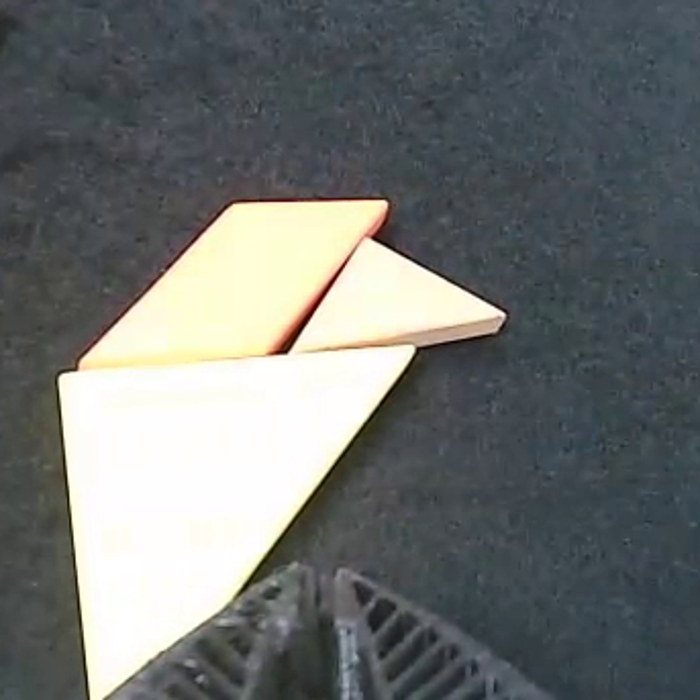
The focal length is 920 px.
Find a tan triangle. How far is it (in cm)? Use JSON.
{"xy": [396, 303], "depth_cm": 19.3}
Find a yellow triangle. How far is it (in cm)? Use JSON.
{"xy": [203, 476], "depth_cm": 17.0}
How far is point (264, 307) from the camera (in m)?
0.187
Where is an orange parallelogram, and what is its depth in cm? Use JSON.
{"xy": [233, 282], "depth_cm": 18.7}
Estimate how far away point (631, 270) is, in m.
0.216
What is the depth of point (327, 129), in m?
0.208
